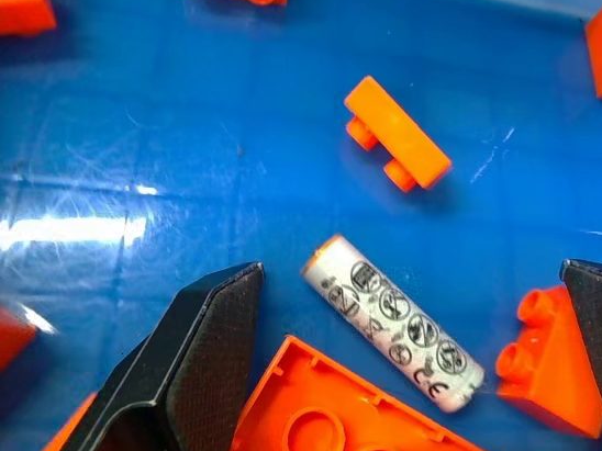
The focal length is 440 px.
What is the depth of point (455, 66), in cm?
14.0
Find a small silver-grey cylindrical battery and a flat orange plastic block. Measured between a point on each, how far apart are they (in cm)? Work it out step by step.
Small silver-grey cylindrical battery: at (391, 336), depth ≈ 10.1 cm
Flat orange plastic block: at (363, 446), depth ≈ 9.4 cm
Gap in the image plane ≈ 2.4 cm
Depth gap = 10.1 − 9.4 = 0.7 cm
Straight-line distance = √(gap in the image plane² + depth gap²) = √(2.4² + 0.7²) = 2.5 cm
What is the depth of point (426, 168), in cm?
10.9
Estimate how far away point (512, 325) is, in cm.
11.7
